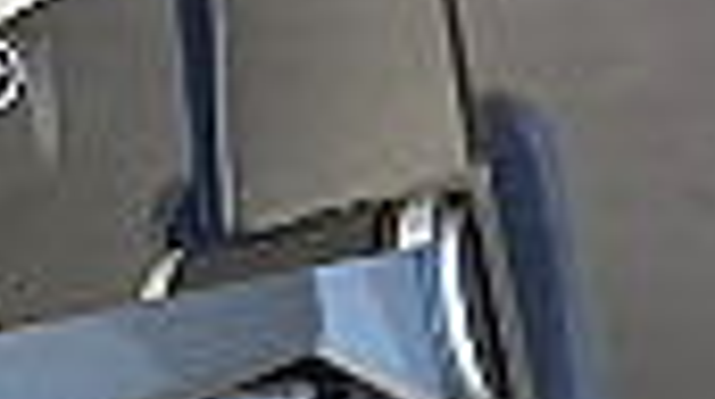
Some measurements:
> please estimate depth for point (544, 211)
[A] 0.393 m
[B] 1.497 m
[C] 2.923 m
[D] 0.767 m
A
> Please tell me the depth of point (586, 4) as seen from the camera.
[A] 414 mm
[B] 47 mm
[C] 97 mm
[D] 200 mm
A
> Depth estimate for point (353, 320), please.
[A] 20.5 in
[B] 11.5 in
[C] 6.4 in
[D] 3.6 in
B
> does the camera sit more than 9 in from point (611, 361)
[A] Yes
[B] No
A
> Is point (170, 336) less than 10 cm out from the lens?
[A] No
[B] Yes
A
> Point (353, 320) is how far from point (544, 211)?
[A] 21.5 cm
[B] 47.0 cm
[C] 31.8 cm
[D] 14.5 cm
D
